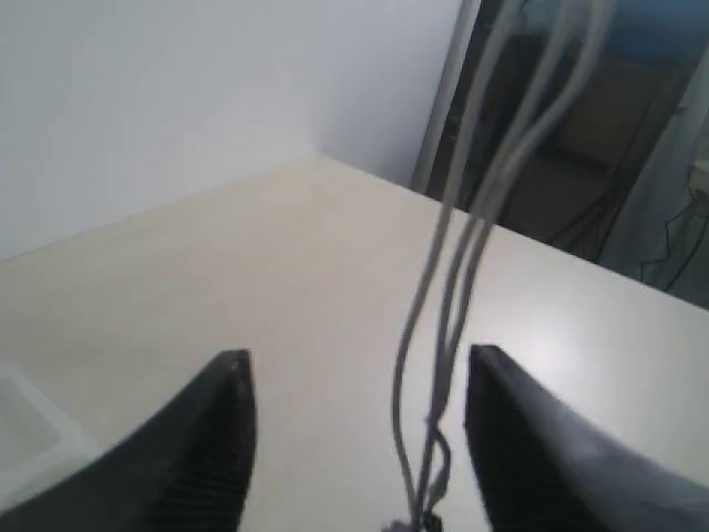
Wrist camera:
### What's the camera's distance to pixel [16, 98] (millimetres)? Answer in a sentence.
The distance from the camera to pixel [16, 98] is 480 mm.

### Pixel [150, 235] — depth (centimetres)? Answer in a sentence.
In camera coordinates, pixel [150, 235] has a depth of 61.2 cm.

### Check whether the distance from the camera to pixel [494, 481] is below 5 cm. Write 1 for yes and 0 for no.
0

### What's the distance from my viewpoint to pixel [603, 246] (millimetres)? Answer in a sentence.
Seen from the camera, pixel [603, 246] lies at a depth of 2244 mm.

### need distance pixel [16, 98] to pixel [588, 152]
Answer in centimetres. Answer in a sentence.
The real-world distance between pixel [16, 98] and pixel [588, 152] is approximately 279.4 cm.

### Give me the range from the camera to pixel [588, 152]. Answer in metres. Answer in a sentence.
The z-distance from the camera to pixel [588, 152] is 2.813 m.

